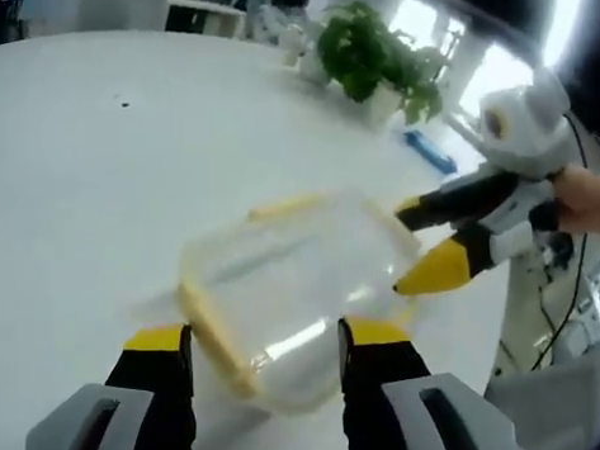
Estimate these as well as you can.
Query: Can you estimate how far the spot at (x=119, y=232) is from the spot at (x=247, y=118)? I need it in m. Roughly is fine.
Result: 0.29 m
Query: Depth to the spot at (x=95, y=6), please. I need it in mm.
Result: 444 mm
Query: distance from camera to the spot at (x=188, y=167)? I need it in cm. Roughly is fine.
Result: 27 cm
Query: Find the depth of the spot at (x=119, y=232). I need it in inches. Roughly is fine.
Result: 7 in
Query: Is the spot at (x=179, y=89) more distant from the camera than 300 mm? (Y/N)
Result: Y
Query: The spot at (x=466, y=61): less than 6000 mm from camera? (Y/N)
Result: Y
